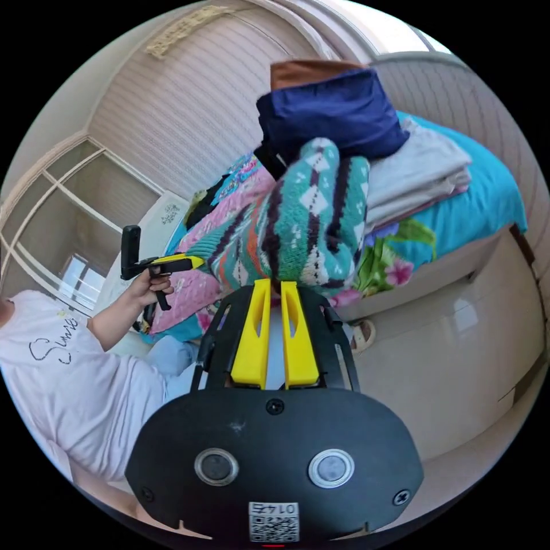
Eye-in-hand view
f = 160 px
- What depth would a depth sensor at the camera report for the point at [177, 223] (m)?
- 1.853 meters.
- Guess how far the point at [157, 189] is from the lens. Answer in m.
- 1.757 meters.
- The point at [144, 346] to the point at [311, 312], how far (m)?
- 1.938 meters.
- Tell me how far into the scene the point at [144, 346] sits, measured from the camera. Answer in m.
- 1.276 meters.
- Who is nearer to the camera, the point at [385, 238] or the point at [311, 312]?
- The point at [311, 312].
